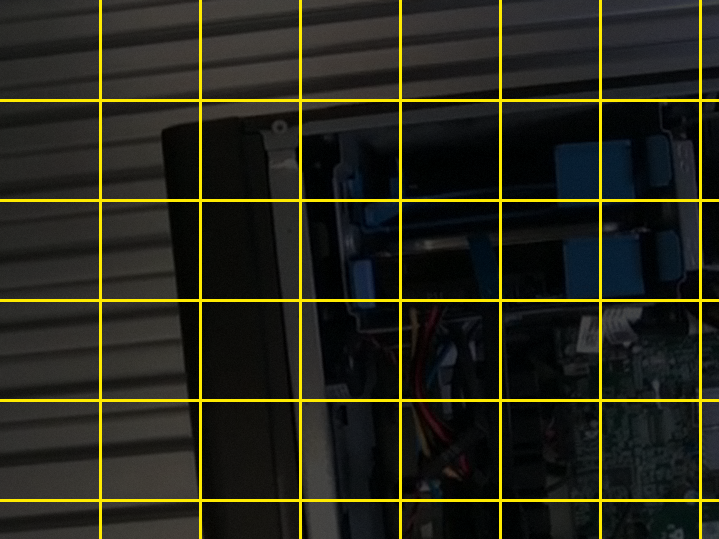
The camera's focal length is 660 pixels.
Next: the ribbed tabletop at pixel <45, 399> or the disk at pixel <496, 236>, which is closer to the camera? Going with the disk.
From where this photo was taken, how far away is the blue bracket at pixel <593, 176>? That's 218 mm.
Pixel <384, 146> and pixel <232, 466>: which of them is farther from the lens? I'd go with pixel <384, 146>.
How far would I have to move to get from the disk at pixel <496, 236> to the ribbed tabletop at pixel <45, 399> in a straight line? Approximately 320 mm.
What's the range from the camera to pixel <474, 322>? Close to 238 mm.
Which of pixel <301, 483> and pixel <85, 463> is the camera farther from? The farther one is pixel <85, 463>.
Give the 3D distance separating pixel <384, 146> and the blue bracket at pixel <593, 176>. 83 mm
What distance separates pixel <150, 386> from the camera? It's about 412 mm away.
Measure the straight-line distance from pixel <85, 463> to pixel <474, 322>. I get 293 mm.
